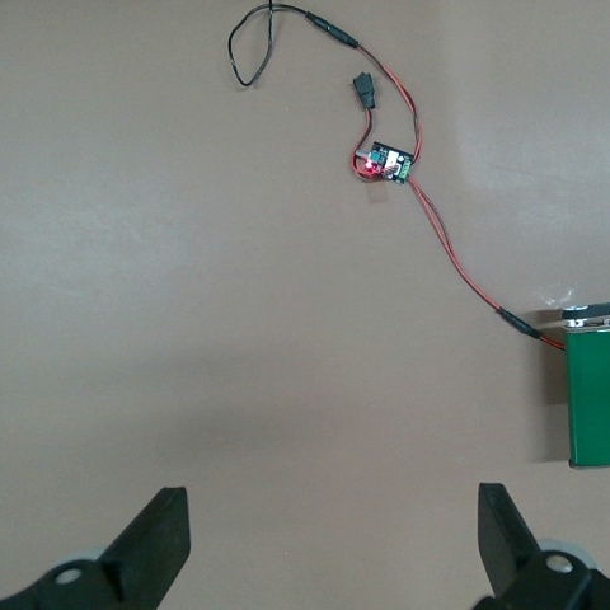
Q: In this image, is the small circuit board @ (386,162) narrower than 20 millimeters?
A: nope
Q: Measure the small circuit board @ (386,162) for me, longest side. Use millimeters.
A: approx. 52 millimeters
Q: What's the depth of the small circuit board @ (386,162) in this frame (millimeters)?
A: approx. 565 millimeters
